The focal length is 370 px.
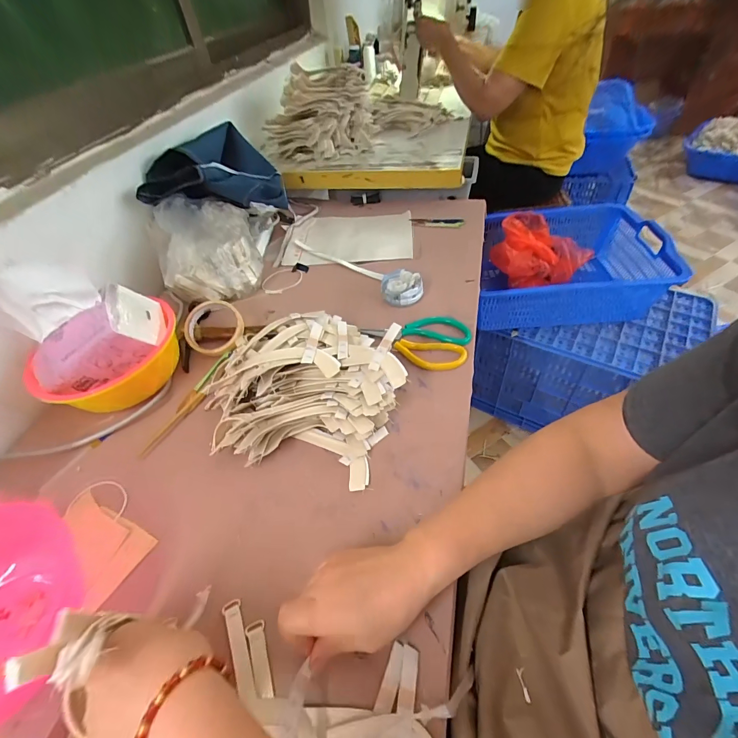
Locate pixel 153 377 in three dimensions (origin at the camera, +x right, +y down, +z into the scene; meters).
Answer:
(-0.296, 0.012, 0.507)

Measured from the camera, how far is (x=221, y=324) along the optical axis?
2.157ft

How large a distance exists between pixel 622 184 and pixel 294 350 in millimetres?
1707

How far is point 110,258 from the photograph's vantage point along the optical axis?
0.609 m

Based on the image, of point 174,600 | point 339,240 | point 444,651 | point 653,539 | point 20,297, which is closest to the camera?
point 653,539

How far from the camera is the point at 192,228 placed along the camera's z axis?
25.03 inches

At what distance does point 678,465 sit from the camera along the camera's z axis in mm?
258

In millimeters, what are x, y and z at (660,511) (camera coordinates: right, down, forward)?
(191, 94, 242)

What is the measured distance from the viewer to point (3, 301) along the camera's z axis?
1.366 ft

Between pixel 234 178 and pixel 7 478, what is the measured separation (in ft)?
1.883

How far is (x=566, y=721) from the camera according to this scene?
1.033 ft

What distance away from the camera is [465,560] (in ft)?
1.001

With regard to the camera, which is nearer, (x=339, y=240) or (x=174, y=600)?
(x=174, y=600)

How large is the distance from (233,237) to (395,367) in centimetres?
40.7

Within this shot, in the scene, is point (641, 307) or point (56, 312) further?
point (641, 307)

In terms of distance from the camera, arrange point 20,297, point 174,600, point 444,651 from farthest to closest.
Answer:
1. point 20,297
2. point 174,600
3. point 444,651

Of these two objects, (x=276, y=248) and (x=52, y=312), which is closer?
(x=52, y=312)

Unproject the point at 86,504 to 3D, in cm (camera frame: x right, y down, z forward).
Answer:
(-33.2, 15.9, 43.4)

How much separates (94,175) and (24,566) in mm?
540

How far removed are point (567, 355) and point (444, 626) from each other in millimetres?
825

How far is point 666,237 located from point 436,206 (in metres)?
0.585

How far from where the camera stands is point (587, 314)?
95.8cm

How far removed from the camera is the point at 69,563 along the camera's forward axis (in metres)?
0.389
